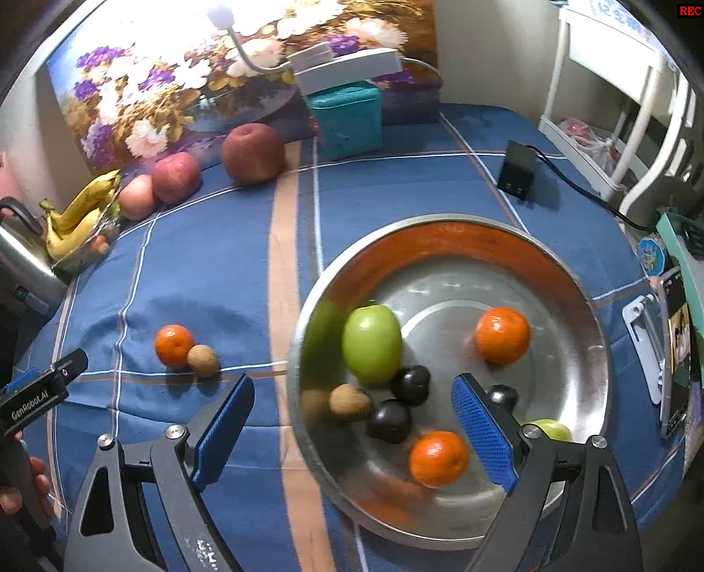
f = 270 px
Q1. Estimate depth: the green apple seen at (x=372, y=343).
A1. 0.158m.

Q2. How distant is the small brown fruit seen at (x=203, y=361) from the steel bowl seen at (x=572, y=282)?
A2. 0.298m.

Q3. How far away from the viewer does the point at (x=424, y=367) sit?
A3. 0.168m.

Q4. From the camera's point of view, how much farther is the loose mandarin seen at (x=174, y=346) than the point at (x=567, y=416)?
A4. 0.042m.

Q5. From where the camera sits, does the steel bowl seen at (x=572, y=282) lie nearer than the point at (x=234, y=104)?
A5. Yes.

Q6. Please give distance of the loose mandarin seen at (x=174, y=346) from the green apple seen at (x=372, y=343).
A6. 0.158m.

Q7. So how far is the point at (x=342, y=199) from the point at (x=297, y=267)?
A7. 0.089m.

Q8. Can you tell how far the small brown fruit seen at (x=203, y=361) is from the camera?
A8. 0.182m.

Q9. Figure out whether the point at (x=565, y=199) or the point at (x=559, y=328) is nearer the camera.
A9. The point at (x=559, y=328).

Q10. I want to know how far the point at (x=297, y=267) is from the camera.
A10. 0.225m.

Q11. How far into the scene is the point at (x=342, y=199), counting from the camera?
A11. 0.258m.

